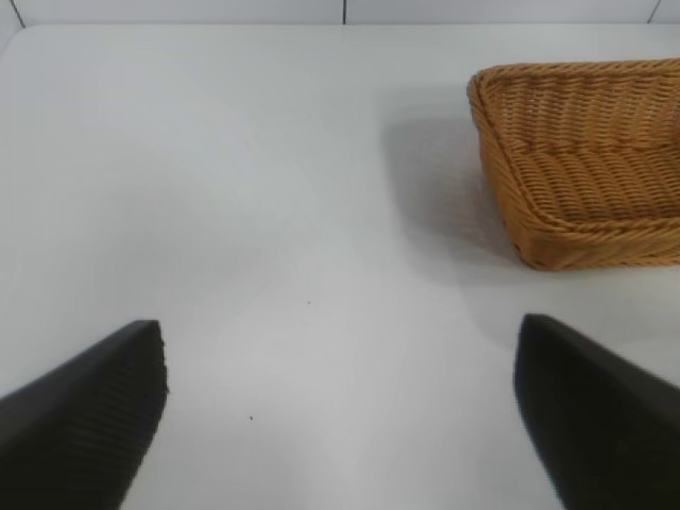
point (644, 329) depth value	16.6 in.
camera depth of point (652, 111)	20.4 in.
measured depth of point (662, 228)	15.0 in.
